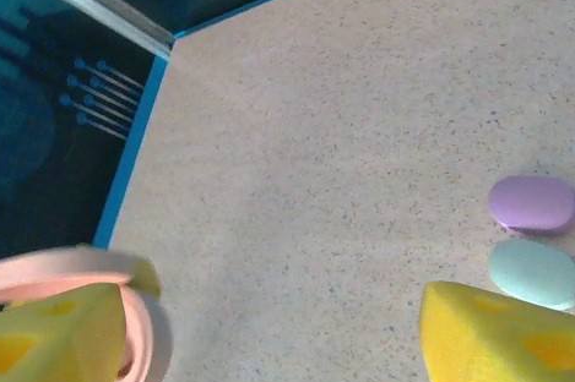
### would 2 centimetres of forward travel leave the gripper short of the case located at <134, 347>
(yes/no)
Yes

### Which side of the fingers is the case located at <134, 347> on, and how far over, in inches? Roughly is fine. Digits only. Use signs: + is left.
2

